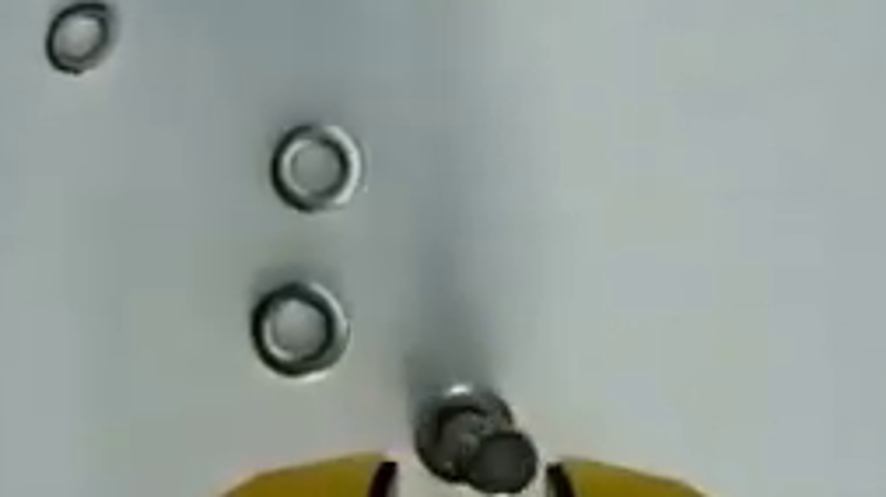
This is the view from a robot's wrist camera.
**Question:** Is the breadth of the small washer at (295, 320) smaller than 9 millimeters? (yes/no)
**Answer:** No.

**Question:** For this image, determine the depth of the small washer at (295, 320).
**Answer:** The depth is 14.2 centimeters.

